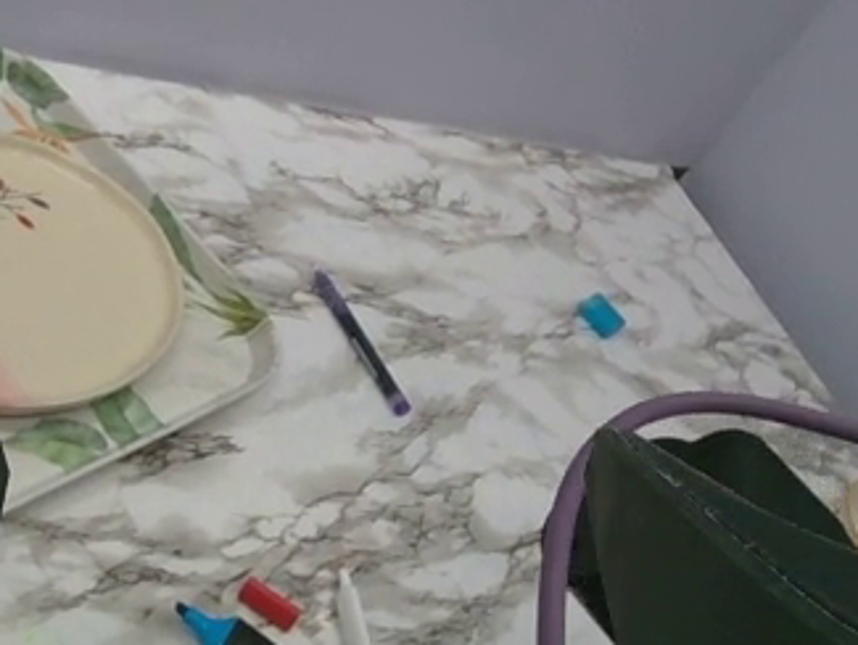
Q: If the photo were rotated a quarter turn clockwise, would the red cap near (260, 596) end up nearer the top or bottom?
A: top
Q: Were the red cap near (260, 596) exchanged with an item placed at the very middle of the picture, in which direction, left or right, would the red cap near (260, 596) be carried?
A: right
